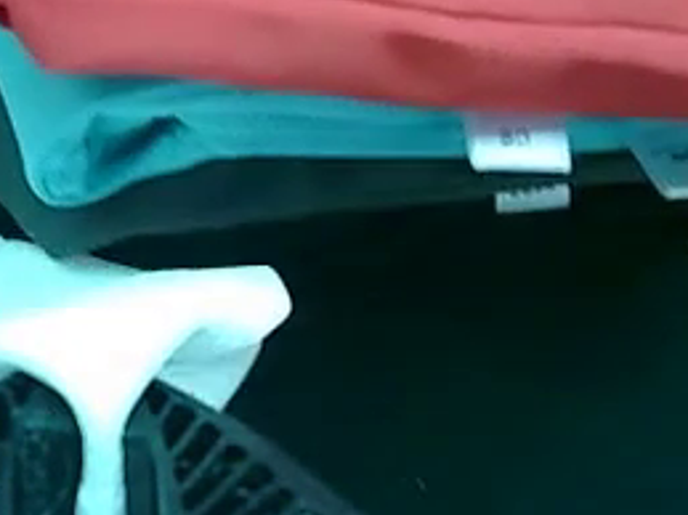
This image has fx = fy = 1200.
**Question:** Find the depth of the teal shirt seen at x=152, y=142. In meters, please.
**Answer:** 0.19m.

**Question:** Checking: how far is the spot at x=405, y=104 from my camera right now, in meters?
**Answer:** 0.17m.

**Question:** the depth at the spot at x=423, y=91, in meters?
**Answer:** 0.17m.

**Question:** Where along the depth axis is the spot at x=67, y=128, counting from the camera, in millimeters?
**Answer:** 171mm.

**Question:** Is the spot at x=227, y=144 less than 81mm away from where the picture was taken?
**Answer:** No.

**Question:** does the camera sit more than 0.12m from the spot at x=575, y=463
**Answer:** Yes.

